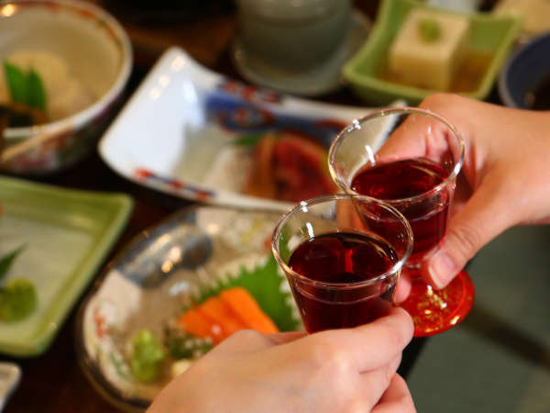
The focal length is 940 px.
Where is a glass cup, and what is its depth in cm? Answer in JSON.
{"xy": [410, 195], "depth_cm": 34.4}
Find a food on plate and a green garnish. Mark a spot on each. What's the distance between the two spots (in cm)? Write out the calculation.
Food on plate: pixel (214, 319), depth ≈ 44.3 cm
Green garnish: pixel (260, 292), depth ≈ 45.4 cm
Offset across the image ≈ 2.4 cm
Depth offset = 45.4 - 44.3 = 1.1 cm
Total distance = sqrt(offset across the image^2 + depth offset^2) = sqrt(2.4^2 + 1.1^2) = 2.6 cm
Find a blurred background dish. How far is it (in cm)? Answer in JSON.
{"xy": [223, 139], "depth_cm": 57.1}
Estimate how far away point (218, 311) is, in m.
0.446
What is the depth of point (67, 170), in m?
0.551
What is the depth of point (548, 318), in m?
0.355
